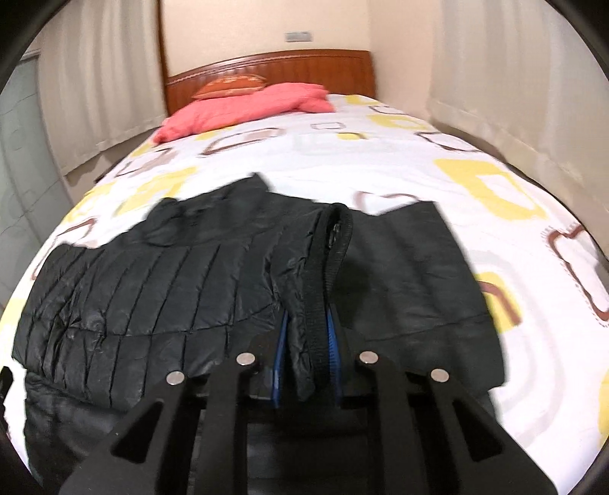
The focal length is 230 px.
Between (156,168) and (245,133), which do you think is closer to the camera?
(156,168)

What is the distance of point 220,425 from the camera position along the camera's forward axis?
0.149 ft

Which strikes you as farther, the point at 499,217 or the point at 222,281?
the point at 499,217

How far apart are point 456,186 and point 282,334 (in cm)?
45.7

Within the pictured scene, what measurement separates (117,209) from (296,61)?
1376mm

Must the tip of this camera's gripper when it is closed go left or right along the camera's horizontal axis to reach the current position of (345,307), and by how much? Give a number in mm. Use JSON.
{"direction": "right", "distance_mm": 29}

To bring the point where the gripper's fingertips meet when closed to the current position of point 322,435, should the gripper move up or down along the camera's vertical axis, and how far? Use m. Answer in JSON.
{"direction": "down", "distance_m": 0.071}

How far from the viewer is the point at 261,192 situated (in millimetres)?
338

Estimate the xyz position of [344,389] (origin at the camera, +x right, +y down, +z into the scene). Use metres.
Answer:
(0.012, 0.042, 0.065)

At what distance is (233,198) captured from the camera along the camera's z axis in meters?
0.330

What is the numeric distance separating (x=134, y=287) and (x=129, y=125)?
5.572 feet

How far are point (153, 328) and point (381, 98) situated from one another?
1.608m

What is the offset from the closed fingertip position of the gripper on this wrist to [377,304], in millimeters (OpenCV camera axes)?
(56, 2, 55)

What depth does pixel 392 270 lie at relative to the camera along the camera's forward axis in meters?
0.205

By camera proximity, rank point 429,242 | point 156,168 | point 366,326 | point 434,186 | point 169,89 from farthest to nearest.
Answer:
1. point 169,89
2. point 156,168
3. point 434,186
4. point 429,242
5. point 366,326

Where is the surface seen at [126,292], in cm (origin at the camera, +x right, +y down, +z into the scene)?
(-23.2, 4.5, 23.0)

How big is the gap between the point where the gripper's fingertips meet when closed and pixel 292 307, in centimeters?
1.8

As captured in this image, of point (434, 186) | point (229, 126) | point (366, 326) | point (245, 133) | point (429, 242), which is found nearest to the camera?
point (366, 326)

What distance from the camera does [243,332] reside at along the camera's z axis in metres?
0.179

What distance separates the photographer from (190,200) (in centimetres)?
34.3

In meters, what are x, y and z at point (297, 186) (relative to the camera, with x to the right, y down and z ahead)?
(-0.019, -0.125, 0.403)

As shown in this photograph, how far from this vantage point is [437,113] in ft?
2.040

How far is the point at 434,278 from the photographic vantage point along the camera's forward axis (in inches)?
7.50

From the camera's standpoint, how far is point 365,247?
0.226 meters

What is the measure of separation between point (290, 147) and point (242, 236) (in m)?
0.395

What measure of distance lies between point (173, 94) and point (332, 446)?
5.965 ft

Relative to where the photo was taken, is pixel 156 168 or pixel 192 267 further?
pixel 156 168
